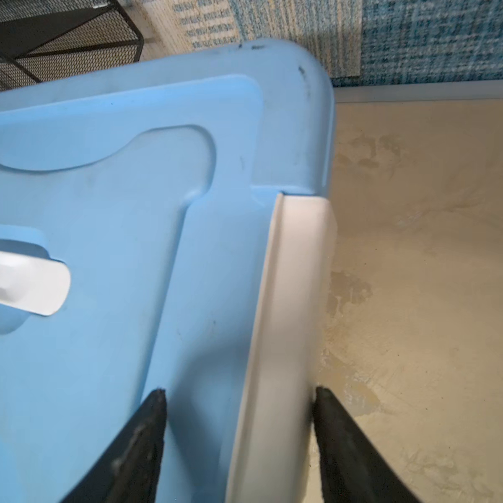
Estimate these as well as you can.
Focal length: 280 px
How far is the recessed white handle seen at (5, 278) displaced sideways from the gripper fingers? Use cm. 12.3 cm to the left.
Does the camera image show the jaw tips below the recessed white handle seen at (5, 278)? Yes.
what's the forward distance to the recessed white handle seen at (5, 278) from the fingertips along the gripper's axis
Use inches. 2.6 in.
